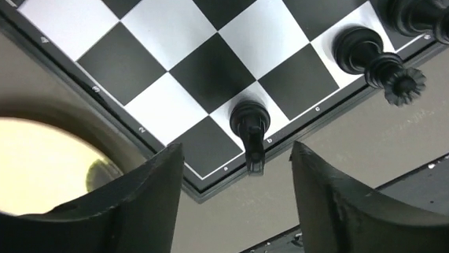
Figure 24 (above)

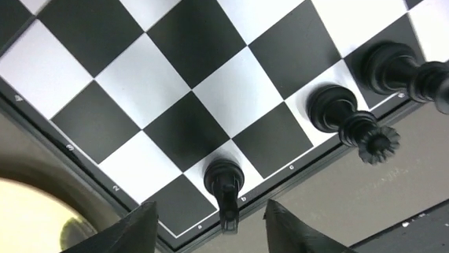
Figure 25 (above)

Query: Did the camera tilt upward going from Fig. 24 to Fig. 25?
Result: Yes
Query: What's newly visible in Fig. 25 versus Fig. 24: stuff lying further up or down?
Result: Up
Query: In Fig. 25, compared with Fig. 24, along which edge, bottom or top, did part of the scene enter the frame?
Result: Top
